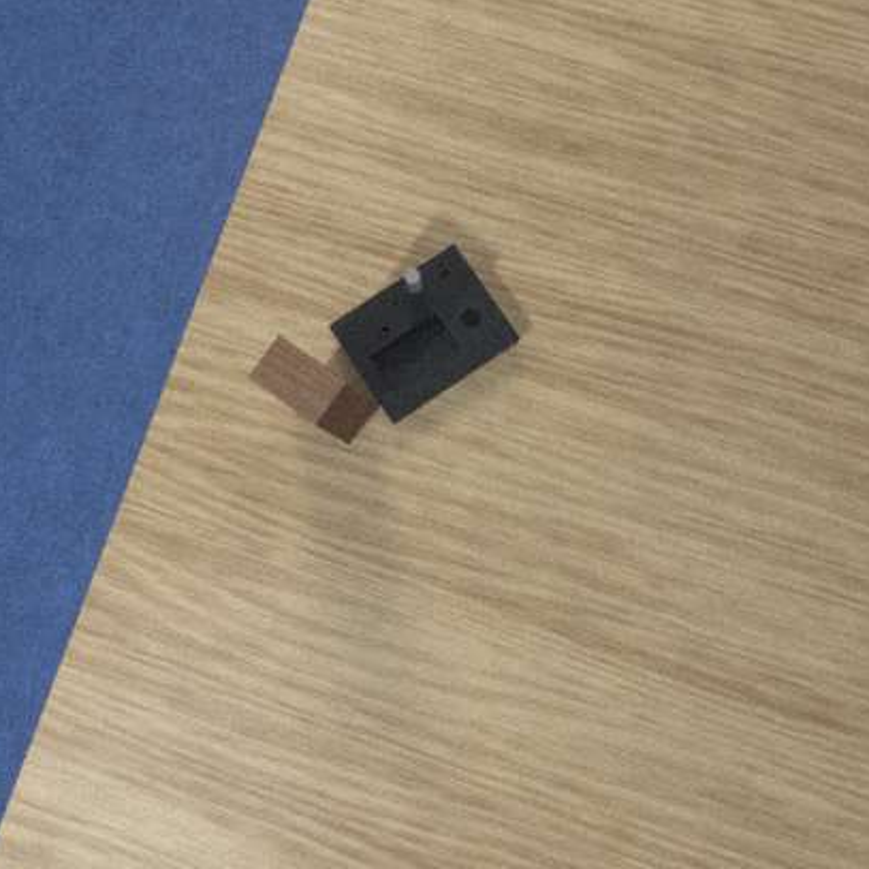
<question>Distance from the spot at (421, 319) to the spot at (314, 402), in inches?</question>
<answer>7</answer>
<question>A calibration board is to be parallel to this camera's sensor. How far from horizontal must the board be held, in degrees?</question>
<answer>5</answer>
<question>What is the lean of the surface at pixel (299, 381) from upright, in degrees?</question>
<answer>90</answer>
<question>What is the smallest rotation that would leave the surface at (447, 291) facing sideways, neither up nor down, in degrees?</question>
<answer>90</answer>
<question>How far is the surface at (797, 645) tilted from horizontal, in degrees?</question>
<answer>0</answer>
